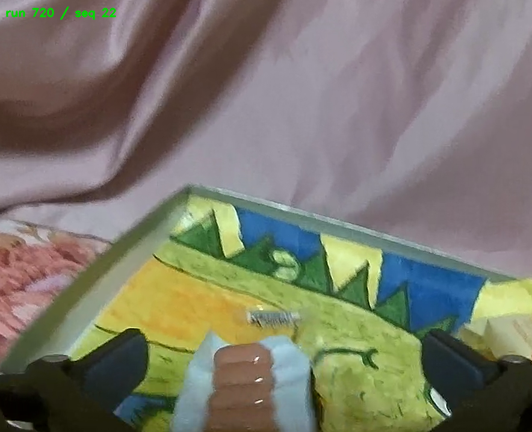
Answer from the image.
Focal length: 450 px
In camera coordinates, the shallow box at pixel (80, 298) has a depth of 23.3 cm.
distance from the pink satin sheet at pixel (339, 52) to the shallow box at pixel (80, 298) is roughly 33.5 cm
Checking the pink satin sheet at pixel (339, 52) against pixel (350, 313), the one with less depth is pixel (350, 313).
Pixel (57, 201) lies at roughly 37.9 cm from the camera.
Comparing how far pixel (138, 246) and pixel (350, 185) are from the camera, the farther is pixel (350, 185).
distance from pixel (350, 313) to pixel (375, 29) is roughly 27.9 cm
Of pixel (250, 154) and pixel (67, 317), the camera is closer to pixel (67, 317).
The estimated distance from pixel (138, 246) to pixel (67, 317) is 9.2 cm.
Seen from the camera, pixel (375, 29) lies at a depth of 41.1 cm.
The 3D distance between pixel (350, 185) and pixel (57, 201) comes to 28.5 cm.
